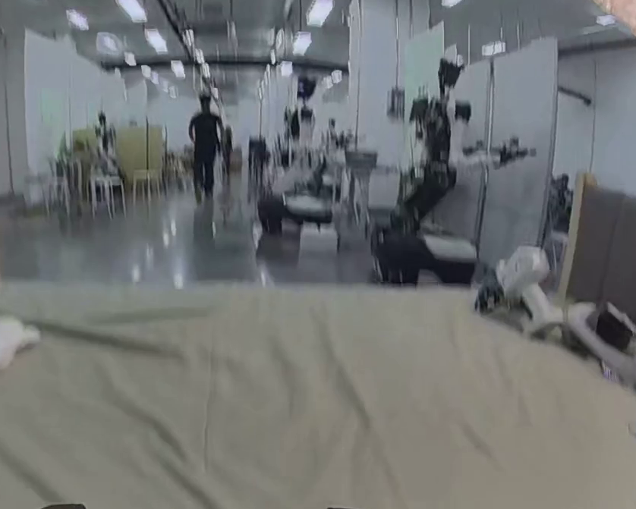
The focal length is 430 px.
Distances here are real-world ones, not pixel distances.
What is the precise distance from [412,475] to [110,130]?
23.168 ft

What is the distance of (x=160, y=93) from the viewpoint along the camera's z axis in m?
6.773

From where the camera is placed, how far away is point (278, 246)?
375.3cm

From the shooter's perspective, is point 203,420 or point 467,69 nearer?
point 203,420

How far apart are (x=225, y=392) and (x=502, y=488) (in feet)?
1.197

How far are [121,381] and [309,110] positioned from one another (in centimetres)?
373.0

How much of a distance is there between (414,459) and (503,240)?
3.143 m

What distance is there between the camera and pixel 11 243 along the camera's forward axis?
3457 millimetres

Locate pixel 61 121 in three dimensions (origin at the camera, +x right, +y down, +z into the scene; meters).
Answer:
(-4.052, -2.390, 6.077)

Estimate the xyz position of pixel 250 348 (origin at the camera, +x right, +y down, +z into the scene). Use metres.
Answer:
(-0.108, 0.151, 0.675)

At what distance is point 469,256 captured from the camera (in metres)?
2.794

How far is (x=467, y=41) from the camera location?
6.797 meters

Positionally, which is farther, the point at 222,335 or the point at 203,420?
the point at 222,335

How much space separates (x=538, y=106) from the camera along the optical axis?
2725 millimetres

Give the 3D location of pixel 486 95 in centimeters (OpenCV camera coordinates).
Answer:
(148.2, -137.5, 345.6)

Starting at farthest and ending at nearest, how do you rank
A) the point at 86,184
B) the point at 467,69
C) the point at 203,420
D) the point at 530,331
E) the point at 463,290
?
1. the point at 86,184
2. the point at 467,69
3. the point at 463,290
4. the point at 530,331
5. the point at 203,420

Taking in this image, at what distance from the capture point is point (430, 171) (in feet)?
9.223

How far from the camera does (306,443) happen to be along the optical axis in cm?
45.2

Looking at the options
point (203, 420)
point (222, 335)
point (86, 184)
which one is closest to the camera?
point (203, 420)

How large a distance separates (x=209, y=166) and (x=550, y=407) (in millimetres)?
6235

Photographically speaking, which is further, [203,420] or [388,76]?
[388,76]

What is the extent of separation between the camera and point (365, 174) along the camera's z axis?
425.8 cm

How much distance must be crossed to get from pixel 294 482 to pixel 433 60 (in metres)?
4.080
